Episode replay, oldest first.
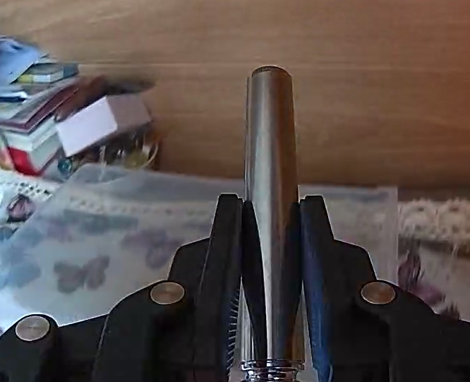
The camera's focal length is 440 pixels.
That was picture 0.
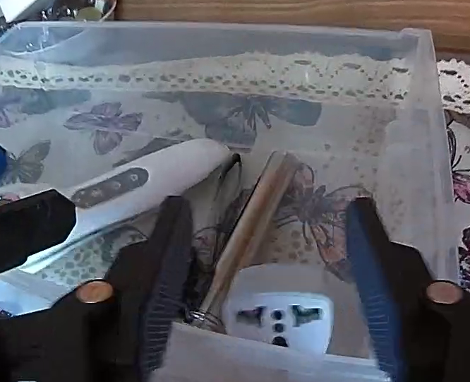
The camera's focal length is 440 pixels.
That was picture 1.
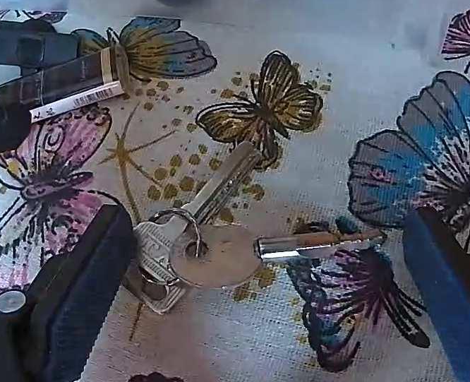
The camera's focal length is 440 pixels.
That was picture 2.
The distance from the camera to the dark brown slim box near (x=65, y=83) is 15.6 centimeters.
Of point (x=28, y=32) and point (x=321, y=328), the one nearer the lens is point (x=321, y=328).
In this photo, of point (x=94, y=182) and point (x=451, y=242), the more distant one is point (x=94, y=182).
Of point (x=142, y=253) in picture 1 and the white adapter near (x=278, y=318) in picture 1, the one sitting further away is the white adapter near (x=278, y=318) in picture 1.
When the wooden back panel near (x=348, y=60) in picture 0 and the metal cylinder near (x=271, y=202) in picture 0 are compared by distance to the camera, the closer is the metal cylinder.
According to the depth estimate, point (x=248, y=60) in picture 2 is 15.8 centimeters from the camera.
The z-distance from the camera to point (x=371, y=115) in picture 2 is 13.9 centimeters.
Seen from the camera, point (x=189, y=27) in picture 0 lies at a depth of 39.1 centimeters.
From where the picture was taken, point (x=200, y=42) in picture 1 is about 25.8 centimeters away.
